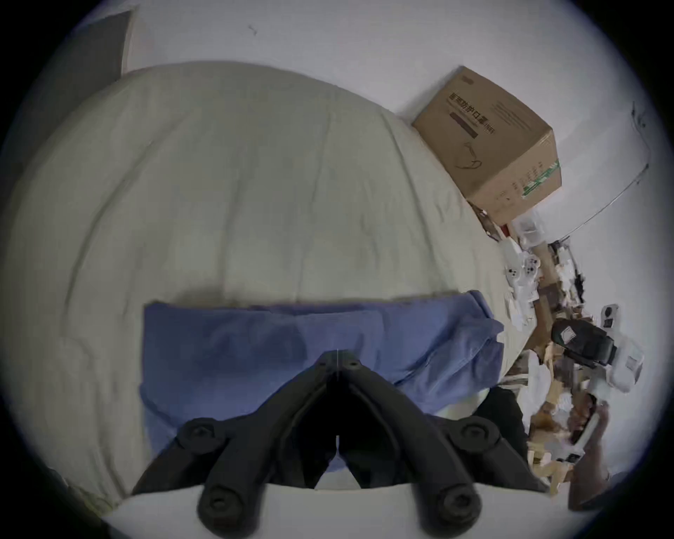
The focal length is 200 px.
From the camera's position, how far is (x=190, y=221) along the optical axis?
0.161 m

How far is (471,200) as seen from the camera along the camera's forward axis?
670 mm

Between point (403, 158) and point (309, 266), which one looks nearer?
point (309, 266)

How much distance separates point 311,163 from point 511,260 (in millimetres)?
843

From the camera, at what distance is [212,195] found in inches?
7.20

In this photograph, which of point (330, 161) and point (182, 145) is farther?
point (330, 161)

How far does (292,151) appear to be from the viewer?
0.274 m

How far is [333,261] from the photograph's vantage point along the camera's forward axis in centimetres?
22.0

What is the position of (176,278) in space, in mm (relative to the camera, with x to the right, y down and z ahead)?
(-139, 7, 136)

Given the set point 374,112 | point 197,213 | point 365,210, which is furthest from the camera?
point 374,112

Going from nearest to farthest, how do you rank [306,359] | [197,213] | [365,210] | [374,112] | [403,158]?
[306,359] → [197,213] → [365,210] → [403,158] → [374,112]

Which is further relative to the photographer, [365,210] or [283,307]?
[365,210]

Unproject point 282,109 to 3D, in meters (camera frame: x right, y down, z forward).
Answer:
(-0.120, -0.349, 0.330)

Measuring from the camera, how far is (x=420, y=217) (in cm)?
36.1

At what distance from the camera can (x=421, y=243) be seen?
321 mm

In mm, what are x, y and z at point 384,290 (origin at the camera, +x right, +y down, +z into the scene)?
(58, 24, 237)

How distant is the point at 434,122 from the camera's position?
0.752 m

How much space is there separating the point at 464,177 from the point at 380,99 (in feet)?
1.864

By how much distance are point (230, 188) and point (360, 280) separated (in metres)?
0.187

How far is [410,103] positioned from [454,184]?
557mm

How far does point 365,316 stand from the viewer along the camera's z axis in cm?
18.5

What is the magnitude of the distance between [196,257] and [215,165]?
0.435ft

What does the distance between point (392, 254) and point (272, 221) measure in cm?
16.4
